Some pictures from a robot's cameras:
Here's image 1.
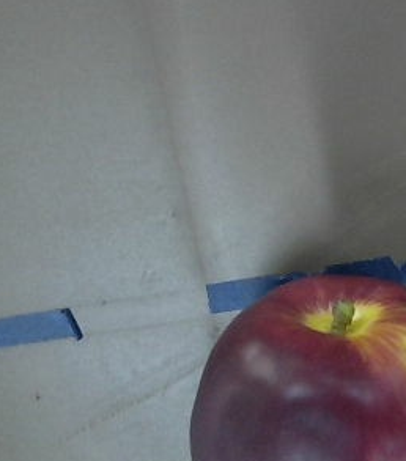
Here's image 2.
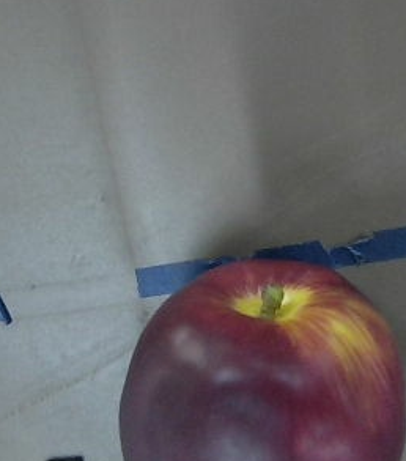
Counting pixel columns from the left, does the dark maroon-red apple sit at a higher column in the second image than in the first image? no
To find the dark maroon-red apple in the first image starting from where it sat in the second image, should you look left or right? right
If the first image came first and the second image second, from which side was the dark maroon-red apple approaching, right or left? right
